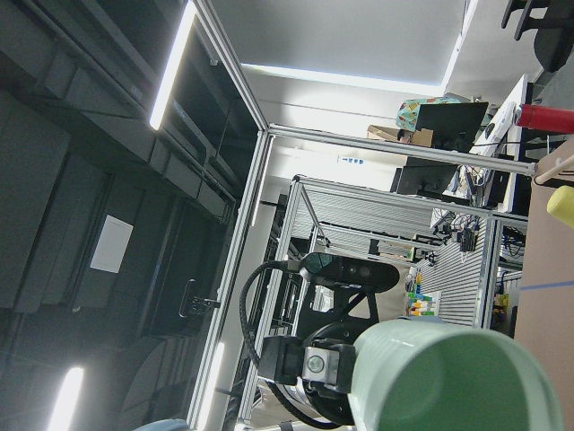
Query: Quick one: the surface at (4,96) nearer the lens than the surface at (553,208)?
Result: Nope.
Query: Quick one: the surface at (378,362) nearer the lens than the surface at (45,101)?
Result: Yep.
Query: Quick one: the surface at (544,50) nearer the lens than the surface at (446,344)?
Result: Nope.
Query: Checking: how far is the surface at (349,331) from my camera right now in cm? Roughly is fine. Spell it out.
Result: Thirty-four centimetres.
